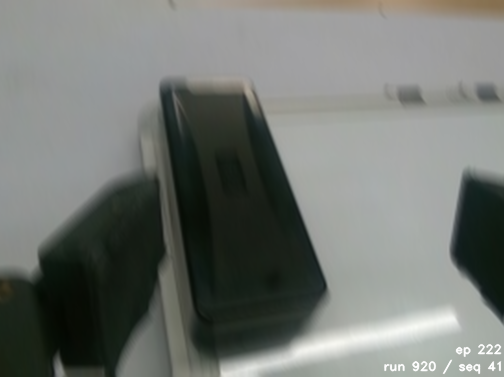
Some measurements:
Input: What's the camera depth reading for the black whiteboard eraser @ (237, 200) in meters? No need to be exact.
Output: 0.17 m
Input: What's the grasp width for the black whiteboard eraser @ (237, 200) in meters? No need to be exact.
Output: 0.05 m
